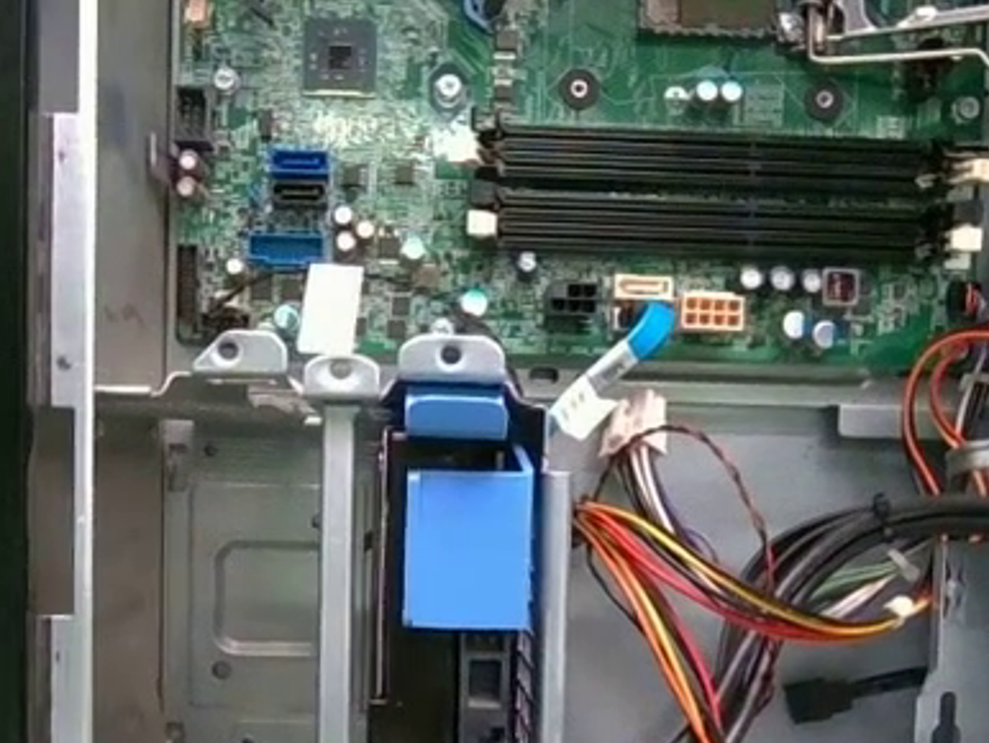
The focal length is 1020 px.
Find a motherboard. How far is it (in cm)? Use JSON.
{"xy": [521, 96], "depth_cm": 30.5}
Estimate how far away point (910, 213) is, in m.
0.304
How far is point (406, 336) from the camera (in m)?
0.308
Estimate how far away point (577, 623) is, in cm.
32.7
